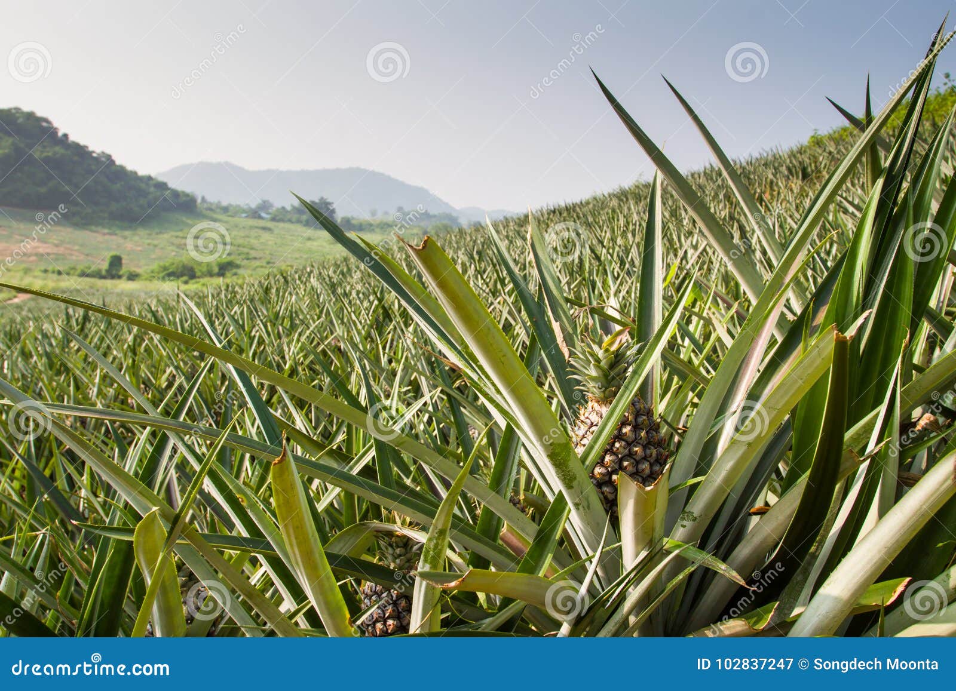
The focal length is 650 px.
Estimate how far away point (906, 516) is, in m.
0.555
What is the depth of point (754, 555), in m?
0.753
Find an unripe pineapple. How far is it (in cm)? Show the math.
Position in the image: (632, 428)
Endpoints: (597, 344), (616, 512)
Size in the image = √((616 - 597)² + (512 - 344)²) = 169 px
Real size ≈ 22.4 cm
Depth = focal length × real size / size in the image = 650 × 22.4 / 169 = 86.2 cm
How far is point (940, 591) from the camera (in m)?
0.628
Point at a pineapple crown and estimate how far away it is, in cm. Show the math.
Position in the image: (603, 364)
Endpoints: (582, 390), (628, 329)
Size in the image = √((628 - 582)² + (390 - 329)²) = 76 px
Real size ≈ 10.2 cm
Depth = focal length × real size / size in the image = 650 × 10.2 / 76 = 87.2 cm
